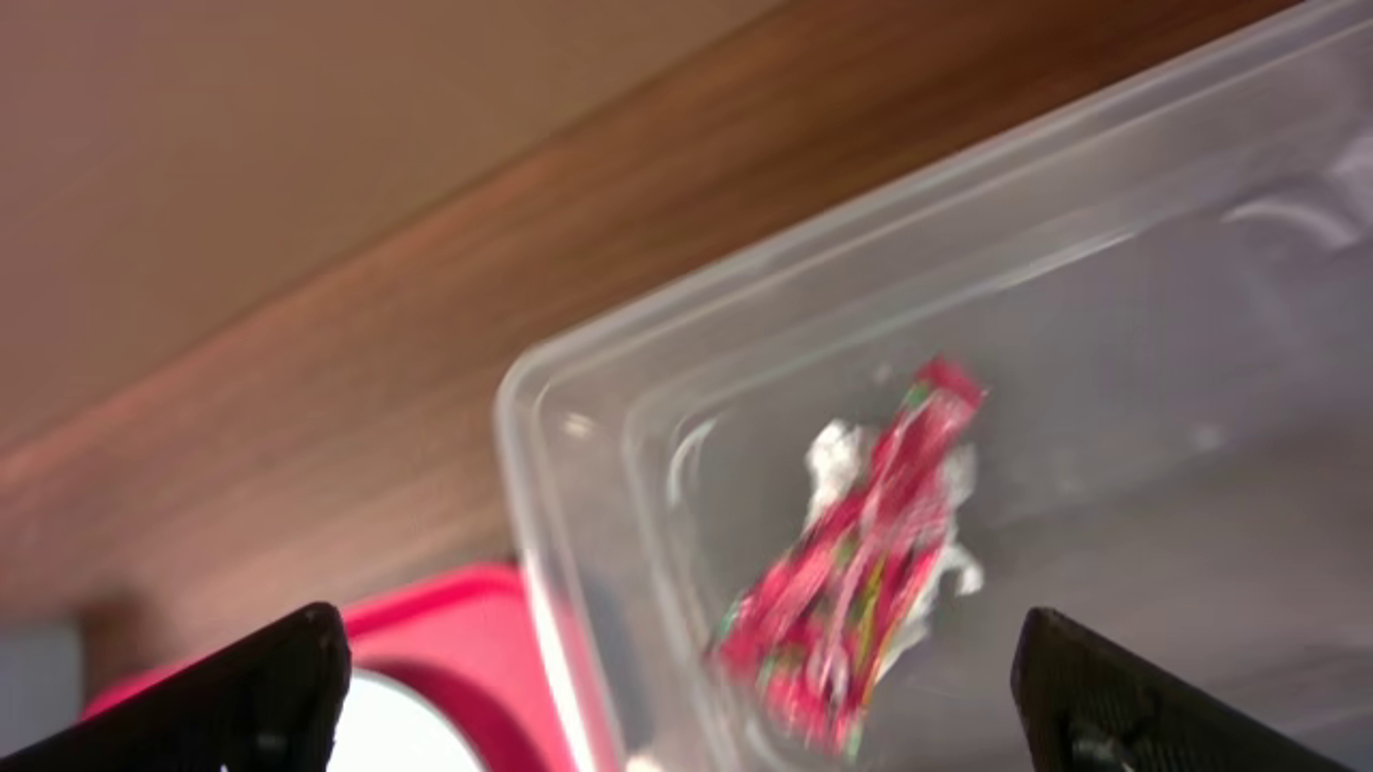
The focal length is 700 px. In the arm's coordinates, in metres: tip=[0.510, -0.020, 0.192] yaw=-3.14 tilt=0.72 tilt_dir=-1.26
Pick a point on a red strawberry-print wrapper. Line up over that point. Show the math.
Red strawberry-print wrapper: pixel (807, 629)
Going straight down, the gripper lands at: (790, 597)
Offset right in the image ≈ 0.005 m
Offset up in the image ≈ -0.009 m
Image right, in the arm's axes = (cos(yaw), sin(yaw)) = (cos(-3.14), sin(-3.14)) = (-1.000, -0.002)
Image up, in the arm's axes = (-sin(yaw), cos(yaw)) = (0.002, -1.000)
Move = offset right * image right + offset up * image up = 0.005 * (-1.000, -0.002) + (-0.009) * (0.002, -1.000) = (-0.005, 0.009) m
Goal = tip + move = (0.510, -0.020) + (-0.005, 0.009) = (0.505, -0.011) m
Length of the move = sqrt((-0.005)^2 + 0.009^2) = 0.010 m
Lined up already (within 0.02 m)? 0.010 < 0.02, so yes
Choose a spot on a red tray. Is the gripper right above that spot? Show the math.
Red tray: pixel (440, 633)
Going straight down, the gripper lands at: (790, 597)
Offset right in the image ≈ -0.165 m
Offset up in the image ≈ -0.022 m
Image right, in the arm's axes = (cos(yaw), sin(yaw)) = (cos(-3.14), sin(-3.14)) = (-1.000, -0.002)
Image up, in the arm's axes = (-sin(yaw), cos(yaw)) = (0.002, -1.000)
Move = offset right * image right + offset up * image up = -0.165 * (-1.000, -0.002) + (-0.022) * (0.002, -1.000) = (0.165, 0.022) m
Goal = tip + move = (0.510, -0.020) + (0.165, 0.022) = (0.675, 0.002) m
Length of the move = sqrt(0.165^2 + 0.022^2) = 0.166 m
Lined up (within 0.02 m)? 0.166 >= 0.02, so no
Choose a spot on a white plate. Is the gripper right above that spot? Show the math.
White plate: pixel (393, 736)
Going straight down, the gripper lands at: (790, 597)
Offset right in the image ≈ -0.172 m
Offset up in the image ≈ -0.062 m
Image right, in the arm's axes = (cos(yaw), sin(yaw)) = (cos(-3.14), sin(-3.14)) = (-1.000, -0.002)
Image up, in the arm's axes = (-sin(yaw), cos(yaw)) = (0.002, -1.000)
Move = offset right * image right + offset up * image up = -0.172 * (-1.000, -0.002) + (-0.062) * (0.002, -1.000) = (0.172, 0.062) m
Goal = tip + move = (0.510, -0.020) + (0.172, 0.062) = (0.682, 0.042) m
Length of the move = sqrt(0.172^2 + 0.062^2) = 0.183 m
Lined up (within 0.02 m)? 0.183 >= 0.02, so no
